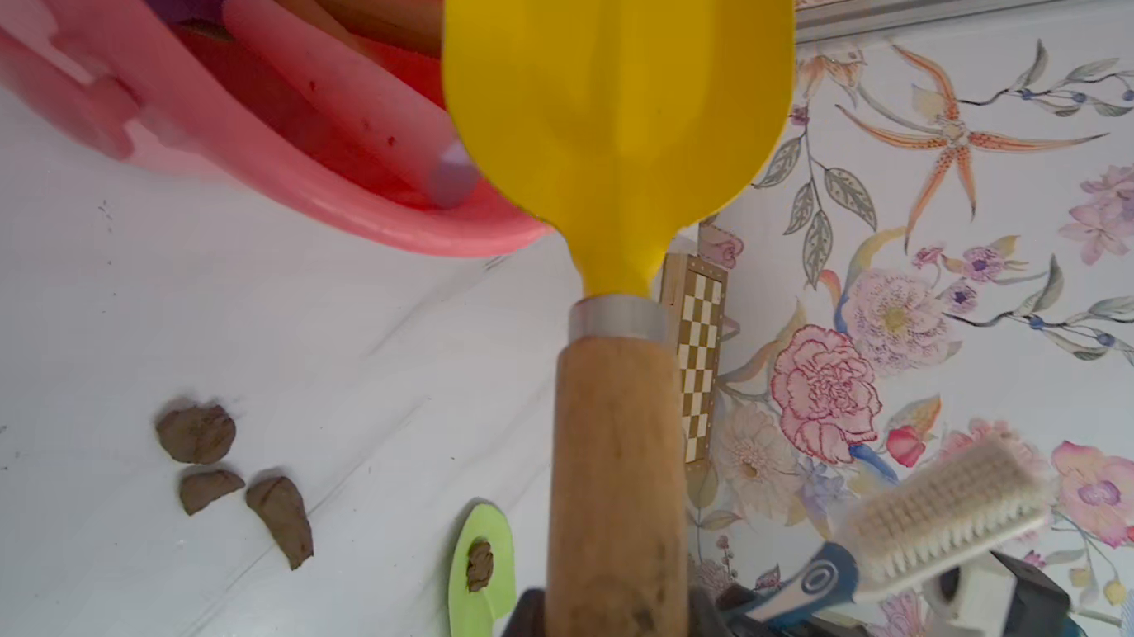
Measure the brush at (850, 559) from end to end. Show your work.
Real size ≈ 13.2 cm
Opposite edges: (752, 606), (1031, 473)
Apparent size = √((1031 − 752)² + (606 − 473)²) = 309 px
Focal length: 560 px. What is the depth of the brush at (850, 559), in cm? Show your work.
Distance from the camera = focal length × real size / apparent size = 560 × 13.2 / 309 = 23.9 cm
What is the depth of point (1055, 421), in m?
0.58
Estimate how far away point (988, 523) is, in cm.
23.0
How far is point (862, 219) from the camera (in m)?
0.67
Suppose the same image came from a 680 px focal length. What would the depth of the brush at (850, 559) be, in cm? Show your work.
Distance from the camera = focal length × real size / apparent size = 680 × 13.2 / 309 = 29.0 cm
